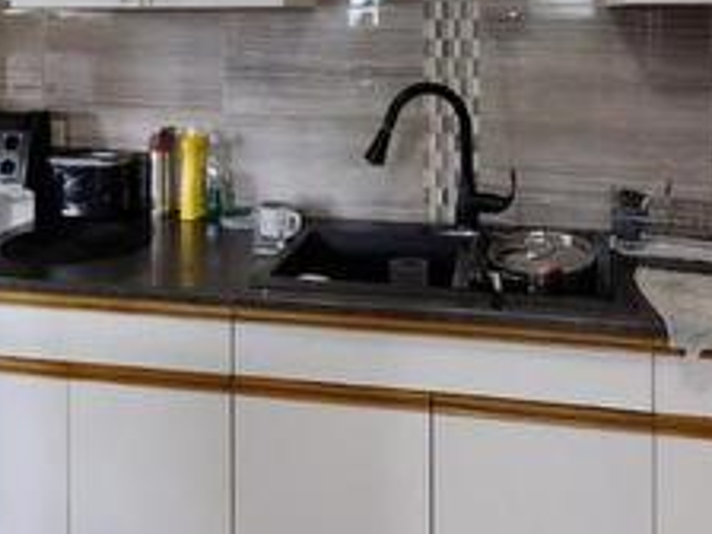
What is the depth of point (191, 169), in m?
2.398
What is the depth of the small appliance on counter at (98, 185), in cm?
241.0
